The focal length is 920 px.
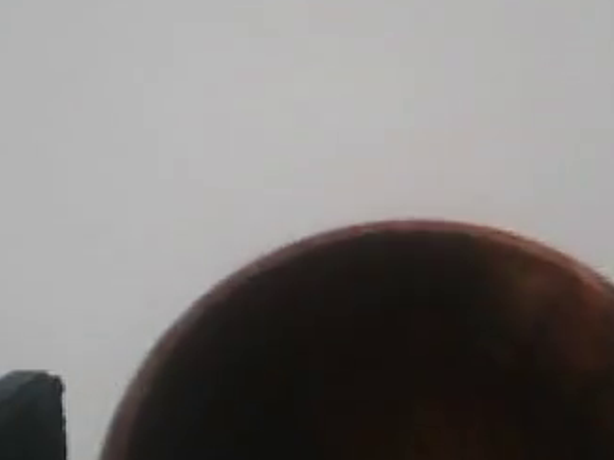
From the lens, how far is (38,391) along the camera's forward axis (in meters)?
0.112

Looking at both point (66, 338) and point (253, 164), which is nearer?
point (66, 338)

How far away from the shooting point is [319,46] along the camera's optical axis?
10.96 inches

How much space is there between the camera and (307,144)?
0.244m

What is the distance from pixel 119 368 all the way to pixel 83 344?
0.011 metres

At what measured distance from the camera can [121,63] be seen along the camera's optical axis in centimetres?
27.7

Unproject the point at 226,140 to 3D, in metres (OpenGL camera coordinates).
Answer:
(-0.021, 0.024, -0.247)

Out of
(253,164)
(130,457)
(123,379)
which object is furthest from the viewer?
(253,164)

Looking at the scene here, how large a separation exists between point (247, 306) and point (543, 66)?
0.178m

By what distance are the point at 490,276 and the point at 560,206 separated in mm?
113

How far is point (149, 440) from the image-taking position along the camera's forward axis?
103 millimetres

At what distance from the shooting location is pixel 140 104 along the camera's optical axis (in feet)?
0.855

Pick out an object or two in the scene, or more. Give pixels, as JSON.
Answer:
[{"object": "brown wooden cup", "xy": [417, 387]}]

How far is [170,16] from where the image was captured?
0.968ft

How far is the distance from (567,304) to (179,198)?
0.447 feet

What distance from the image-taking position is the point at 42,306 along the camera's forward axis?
0.209m

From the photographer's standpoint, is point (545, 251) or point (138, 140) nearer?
point (545, 251)

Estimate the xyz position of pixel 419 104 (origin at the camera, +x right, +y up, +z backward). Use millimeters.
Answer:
(31, 35, -255)
